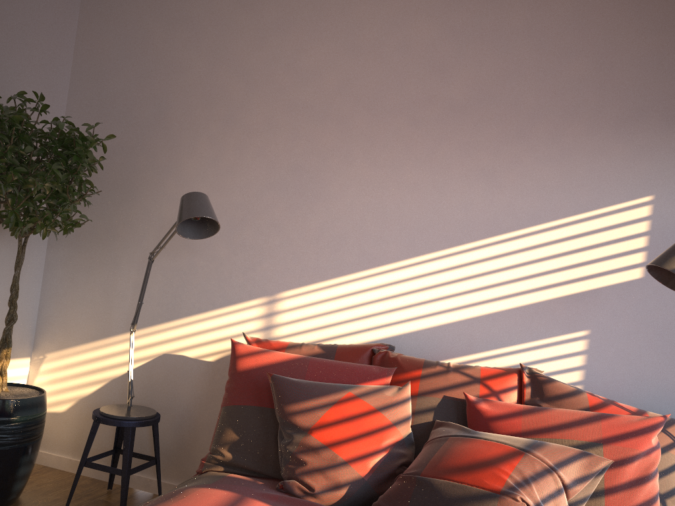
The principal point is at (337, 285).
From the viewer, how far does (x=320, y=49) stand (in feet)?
10.2

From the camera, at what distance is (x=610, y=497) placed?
1933 millimetres

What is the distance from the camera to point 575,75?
2757mm

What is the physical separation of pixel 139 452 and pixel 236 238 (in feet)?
4.38

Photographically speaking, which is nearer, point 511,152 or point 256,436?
point 256,436

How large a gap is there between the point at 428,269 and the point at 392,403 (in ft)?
2.71

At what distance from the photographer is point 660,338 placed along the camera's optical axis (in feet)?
8.54

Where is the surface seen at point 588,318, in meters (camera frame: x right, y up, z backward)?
(1.16, -0.15, -2.69)

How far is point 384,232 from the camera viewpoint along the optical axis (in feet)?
9.76

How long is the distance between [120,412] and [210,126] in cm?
162

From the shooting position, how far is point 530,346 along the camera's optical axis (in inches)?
108

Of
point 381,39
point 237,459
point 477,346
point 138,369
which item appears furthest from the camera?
point 138,369

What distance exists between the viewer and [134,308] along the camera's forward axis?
11.0ft

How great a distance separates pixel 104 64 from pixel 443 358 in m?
2.63

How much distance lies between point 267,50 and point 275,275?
1.24m

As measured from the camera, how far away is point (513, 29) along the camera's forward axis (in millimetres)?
2847

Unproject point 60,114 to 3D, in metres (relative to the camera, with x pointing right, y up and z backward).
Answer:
(-1.67, 1.03, -3.52)

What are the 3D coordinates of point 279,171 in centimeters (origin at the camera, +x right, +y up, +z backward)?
(-32, 61, -315)

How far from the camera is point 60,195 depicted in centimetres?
283

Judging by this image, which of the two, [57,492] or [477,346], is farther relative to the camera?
[57,492]

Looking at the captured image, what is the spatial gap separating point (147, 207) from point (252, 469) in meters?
1.79

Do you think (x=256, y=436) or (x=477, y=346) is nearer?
(x=256, y=436)

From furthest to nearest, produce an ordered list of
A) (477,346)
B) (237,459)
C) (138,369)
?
(138,369)
(477,346)
(237,459)
